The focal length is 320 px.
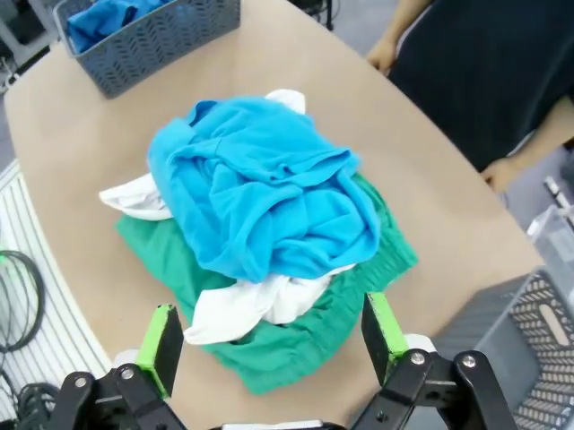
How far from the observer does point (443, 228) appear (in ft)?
1.417

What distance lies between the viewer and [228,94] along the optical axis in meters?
0.477

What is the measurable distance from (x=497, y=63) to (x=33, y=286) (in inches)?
37.85

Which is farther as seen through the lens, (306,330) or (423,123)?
(423,123)

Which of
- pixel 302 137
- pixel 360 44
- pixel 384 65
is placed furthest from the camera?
pixel 360 44

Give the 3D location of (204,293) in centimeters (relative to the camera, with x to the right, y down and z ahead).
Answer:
(-8.5, 7.0, 32.3)

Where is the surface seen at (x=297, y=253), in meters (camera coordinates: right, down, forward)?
(0.010, 0.026, 0.299)

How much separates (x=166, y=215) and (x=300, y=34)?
0.398m

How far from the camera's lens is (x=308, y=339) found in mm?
338

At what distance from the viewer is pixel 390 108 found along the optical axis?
0.479 meters

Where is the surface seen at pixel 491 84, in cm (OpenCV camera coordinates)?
(35.8, -24.6, 45.3)

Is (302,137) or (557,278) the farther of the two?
(557,278)

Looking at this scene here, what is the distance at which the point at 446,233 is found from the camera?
430 mm

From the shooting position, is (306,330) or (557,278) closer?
(306,330)

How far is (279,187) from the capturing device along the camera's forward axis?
323 mm

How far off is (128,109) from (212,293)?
347 mm

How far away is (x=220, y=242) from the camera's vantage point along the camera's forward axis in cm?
31.1

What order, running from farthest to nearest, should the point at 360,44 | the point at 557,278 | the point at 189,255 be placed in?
the point at 360,44 → the point at 557,278 → the point at 189,255

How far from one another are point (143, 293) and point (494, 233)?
0.513 metres

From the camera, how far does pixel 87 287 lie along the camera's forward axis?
0.391 meters

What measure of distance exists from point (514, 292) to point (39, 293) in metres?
0.781

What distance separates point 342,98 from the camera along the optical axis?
1.578ft

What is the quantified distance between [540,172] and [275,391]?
6.351ft
